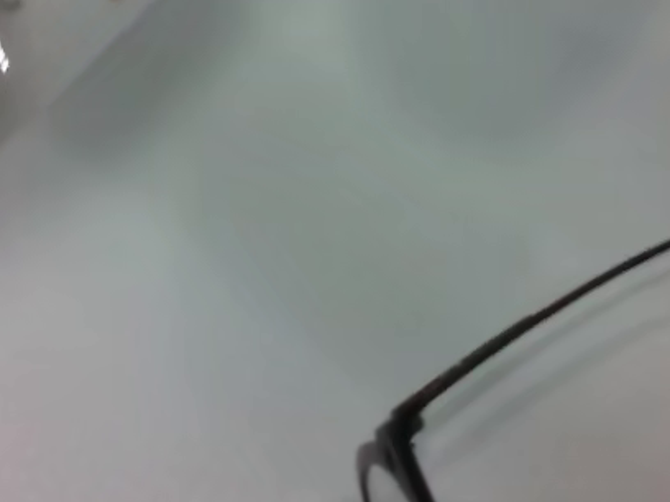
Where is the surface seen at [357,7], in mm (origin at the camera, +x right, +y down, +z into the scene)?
(7, -76, 305)

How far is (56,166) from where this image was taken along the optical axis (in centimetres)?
29.4

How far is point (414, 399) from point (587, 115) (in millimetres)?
101

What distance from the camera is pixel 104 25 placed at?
320mm

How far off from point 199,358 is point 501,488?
9.2cm

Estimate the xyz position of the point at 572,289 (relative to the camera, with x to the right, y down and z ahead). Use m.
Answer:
(0.069, 0.011, 0.291)

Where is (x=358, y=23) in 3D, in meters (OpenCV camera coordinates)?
(0.007, -0.070, 0.305)

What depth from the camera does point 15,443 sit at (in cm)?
28.1

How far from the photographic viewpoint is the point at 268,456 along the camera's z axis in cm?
28.1

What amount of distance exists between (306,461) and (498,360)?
0.062m

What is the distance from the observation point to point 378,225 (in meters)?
0.294

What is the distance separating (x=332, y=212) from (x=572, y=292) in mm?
74

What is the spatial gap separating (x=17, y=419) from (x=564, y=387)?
0.504 feet

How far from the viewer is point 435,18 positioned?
0.305 metres

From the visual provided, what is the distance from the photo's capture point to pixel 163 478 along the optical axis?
0.280 m

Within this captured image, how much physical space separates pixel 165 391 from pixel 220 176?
0.064m

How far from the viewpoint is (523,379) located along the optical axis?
28.6cm

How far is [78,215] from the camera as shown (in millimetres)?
292
